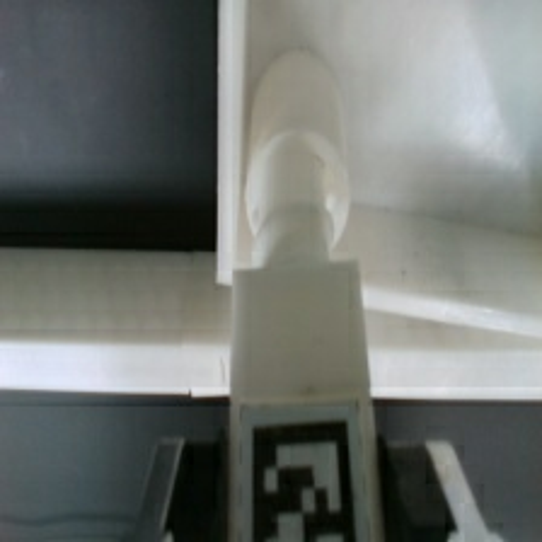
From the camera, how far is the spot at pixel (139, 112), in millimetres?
About 145 mm.

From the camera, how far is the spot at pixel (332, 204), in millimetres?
About 97 mm.

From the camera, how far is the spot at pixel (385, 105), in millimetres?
About 136 mm.

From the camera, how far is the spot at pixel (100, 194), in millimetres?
About 162 mm.

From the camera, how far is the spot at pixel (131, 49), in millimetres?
About 134 mm.

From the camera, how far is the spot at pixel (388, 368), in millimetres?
About 157 mm.

